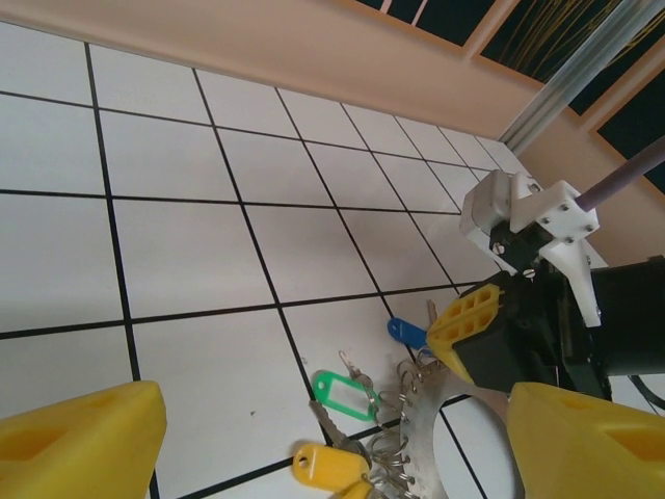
1. Determine whether the green key at <344, 395> is positioned farther from the camera than the point at <462, 42>.
No
2. Determine whether the point at <443, 405> is positioned farther from the camera than the point at <538, 259>.
Yes
3. Determine whether the point at <597, 417> is positioned farther from the camera than the point at <228, 402>.
No
4. Determine whether the point at <414, 210> is positioned farther from the camera than the point at <381, 271>.
Yes
